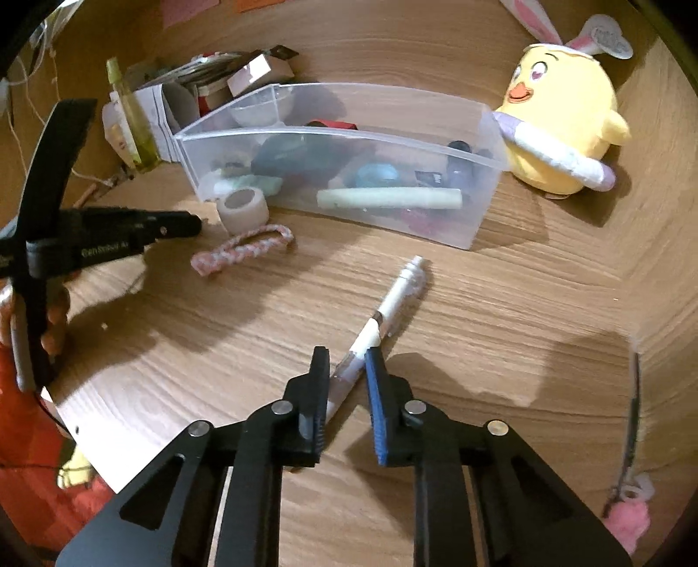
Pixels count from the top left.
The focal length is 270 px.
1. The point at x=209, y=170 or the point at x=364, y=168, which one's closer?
the point at x=364, y=168
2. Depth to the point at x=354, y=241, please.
~18.9 centimetres
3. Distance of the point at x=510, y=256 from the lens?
~17.5 centimetres
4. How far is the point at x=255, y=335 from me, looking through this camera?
~14.9 centimetres
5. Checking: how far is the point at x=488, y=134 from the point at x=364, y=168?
~12.0 centimetres
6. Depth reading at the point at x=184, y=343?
~14.6 centimetres
